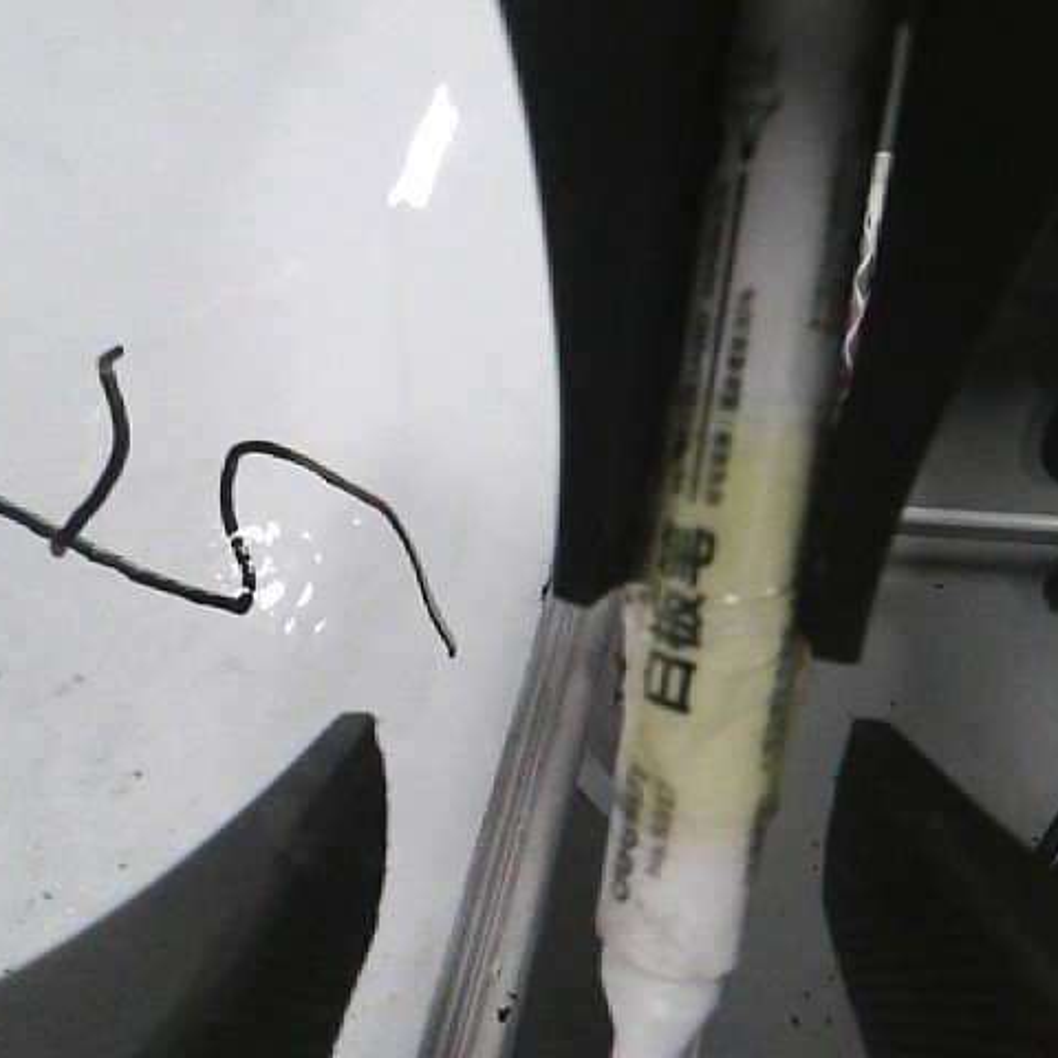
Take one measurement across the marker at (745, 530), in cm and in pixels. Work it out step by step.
Physical size ~ 1.4 cm
Opposite edges: (657, 520), (801, 537)
Size in the image = sqrt((801 - 657)**2 + (537 - 520)**2) = 145 px
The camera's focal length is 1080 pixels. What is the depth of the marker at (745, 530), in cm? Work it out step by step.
Distance = focal length * physical size / size in the image = 1080 * 1.4 / 145 = 10.4 cm
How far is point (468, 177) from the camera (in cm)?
32.3
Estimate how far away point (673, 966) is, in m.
0.110
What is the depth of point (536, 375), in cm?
31.3
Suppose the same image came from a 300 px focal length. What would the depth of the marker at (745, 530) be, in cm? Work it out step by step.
Distance = focal length * physical size / size in the image = 300 * 1.4 / 145 = 2.9 cm
